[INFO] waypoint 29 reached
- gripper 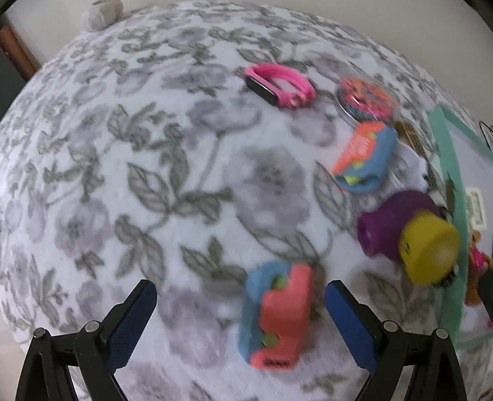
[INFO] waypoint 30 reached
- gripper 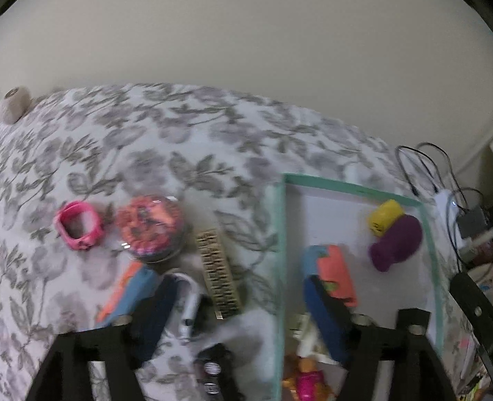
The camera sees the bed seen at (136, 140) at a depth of 25.0 cm.
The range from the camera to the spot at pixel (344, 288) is 14.3 cm.
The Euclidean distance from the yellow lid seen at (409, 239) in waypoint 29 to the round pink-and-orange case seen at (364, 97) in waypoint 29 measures 14.0 cm.
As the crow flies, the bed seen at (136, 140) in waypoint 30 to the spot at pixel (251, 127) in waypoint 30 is 15.8 cm.
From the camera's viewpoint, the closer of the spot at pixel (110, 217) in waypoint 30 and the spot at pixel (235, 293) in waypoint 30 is the spot at pixel (235, 293) in waypoint 30.
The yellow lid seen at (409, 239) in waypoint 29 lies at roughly 9.5 cm from the camera.
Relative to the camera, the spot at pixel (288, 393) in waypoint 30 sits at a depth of 12.7 cm.
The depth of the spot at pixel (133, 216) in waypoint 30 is 17.1 cm.
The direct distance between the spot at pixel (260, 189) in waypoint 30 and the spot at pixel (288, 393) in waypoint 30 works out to 21.1 cm.
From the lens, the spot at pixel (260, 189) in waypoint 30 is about 23.2 cm away.
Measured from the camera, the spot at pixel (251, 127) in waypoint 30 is 28.5 cm away.
